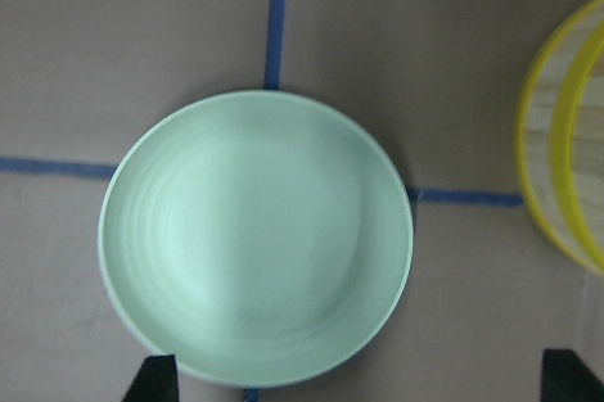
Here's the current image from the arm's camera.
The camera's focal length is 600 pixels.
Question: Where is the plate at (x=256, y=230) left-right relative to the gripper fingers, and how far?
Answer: 0.050 meters to the left

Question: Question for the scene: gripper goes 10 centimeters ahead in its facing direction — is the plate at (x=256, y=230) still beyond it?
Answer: Yes

